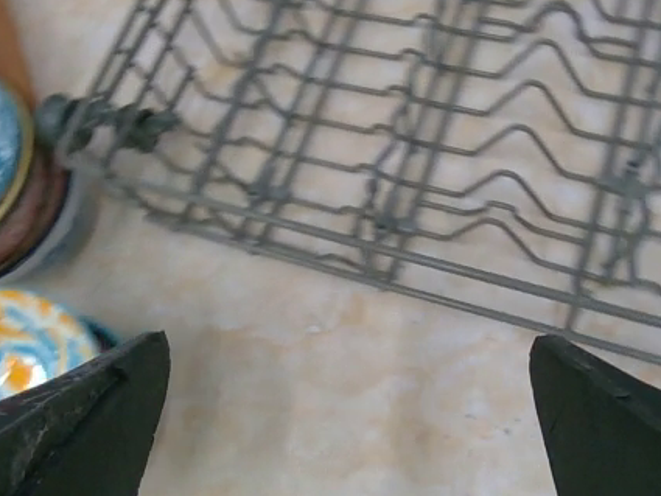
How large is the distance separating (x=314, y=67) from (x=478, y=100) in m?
0.12

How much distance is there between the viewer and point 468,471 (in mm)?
305

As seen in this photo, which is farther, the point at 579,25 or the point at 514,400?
the point at 579,25

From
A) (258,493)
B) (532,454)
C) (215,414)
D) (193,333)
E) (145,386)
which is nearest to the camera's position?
(145,386)

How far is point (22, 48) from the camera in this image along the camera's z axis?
498 mm

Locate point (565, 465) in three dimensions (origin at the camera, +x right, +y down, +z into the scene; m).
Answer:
(0.050, 0.046, 0.124)

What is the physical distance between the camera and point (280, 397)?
0.34 m

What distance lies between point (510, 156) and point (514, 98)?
4.3 cm

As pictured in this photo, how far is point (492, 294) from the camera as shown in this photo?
33.8 cm

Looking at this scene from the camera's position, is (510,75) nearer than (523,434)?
No

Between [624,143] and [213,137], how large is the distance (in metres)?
0.26

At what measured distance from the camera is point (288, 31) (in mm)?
442

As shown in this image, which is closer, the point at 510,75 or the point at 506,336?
the point at 506,336

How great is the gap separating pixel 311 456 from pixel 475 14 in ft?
1.00

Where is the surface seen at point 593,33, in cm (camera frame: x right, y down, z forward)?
(17.1, -13.9, 39.0)

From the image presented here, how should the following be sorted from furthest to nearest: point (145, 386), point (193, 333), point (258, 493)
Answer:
point (193, 333), point (258, 493), point (145, 386)

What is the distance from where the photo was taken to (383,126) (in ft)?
1.28

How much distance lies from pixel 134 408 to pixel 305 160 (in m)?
0.28

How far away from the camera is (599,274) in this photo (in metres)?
0.33

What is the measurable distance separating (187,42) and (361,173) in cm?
18.4

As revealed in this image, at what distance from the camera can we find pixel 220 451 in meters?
0.34

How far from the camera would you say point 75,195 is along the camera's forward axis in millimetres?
367

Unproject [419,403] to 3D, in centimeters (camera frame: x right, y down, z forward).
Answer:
(4.8, 8.4, 32.4)
